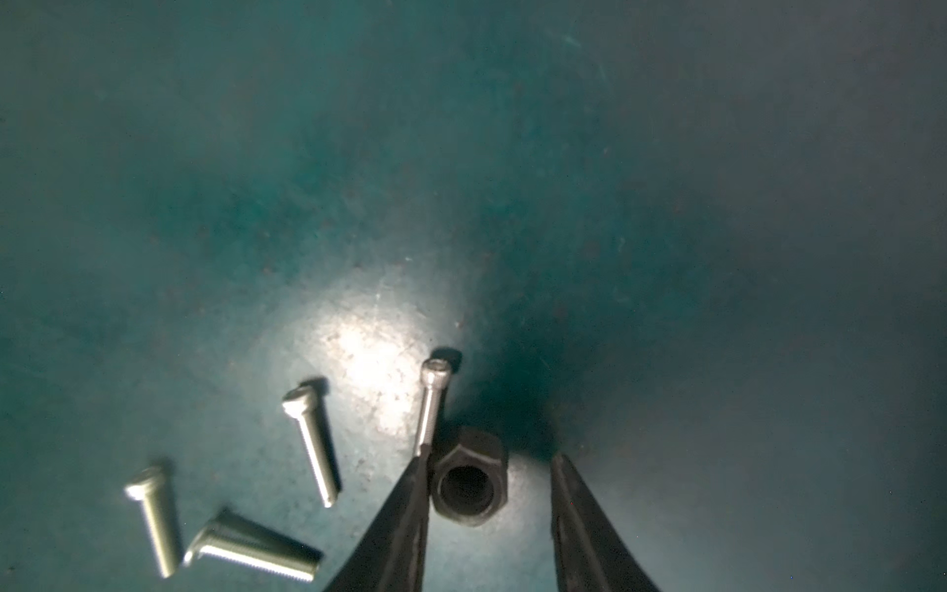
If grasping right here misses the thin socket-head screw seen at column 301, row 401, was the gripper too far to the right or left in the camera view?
right
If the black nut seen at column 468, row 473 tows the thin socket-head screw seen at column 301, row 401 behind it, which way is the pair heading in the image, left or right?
right
